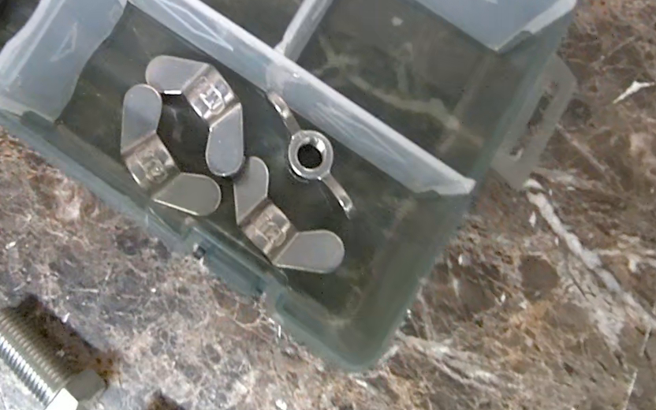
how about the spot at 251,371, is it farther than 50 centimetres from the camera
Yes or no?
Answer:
no
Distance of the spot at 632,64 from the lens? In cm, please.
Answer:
24 centimetres
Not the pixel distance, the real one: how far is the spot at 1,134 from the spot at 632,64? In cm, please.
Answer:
27 centimetres
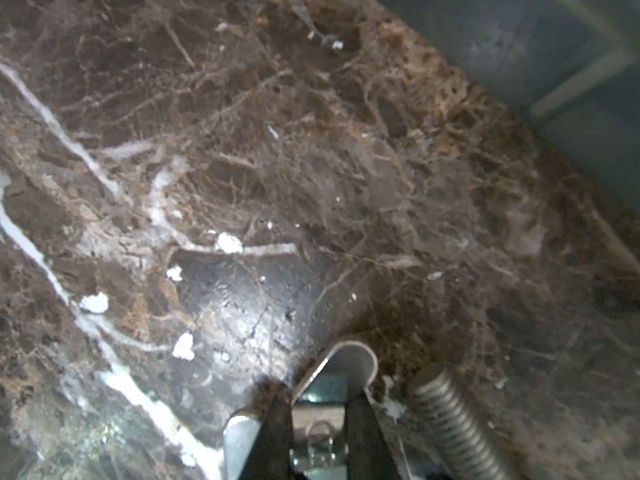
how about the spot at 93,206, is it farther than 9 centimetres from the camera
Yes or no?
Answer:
yes
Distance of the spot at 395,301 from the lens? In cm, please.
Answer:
10 centimetres
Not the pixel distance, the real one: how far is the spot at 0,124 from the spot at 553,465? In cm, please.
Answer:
22 centimetres
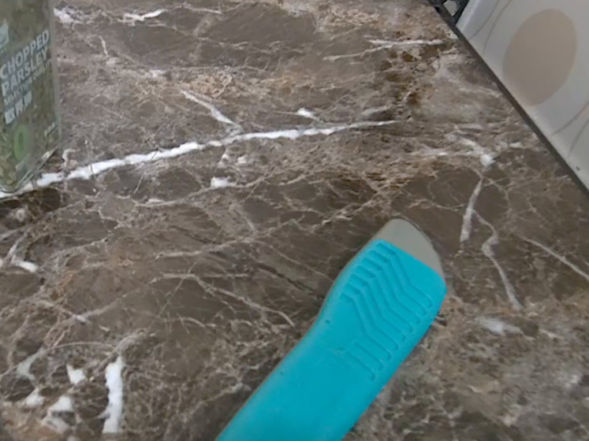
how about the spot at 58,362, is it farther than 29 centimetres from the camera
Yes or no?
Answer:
no
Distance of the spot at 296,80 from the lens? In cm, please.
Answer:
31 centimetres
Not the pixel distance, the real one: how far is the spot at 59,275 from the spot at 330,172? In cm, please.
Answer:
14 centimetres
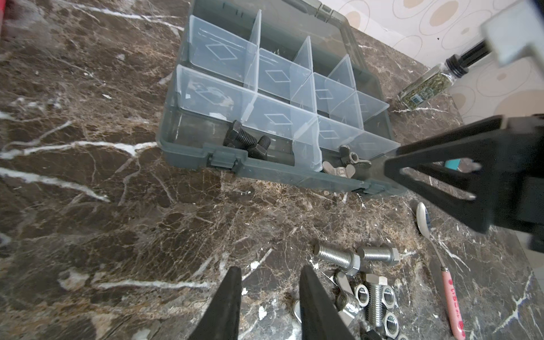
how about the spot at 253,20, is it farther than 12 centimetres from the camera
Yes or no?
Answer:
yes
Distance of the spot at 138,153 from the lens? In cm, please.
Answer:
18 centimetres
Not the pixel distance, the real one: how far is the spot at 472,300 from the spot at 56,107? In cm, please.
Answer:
60 centimetres
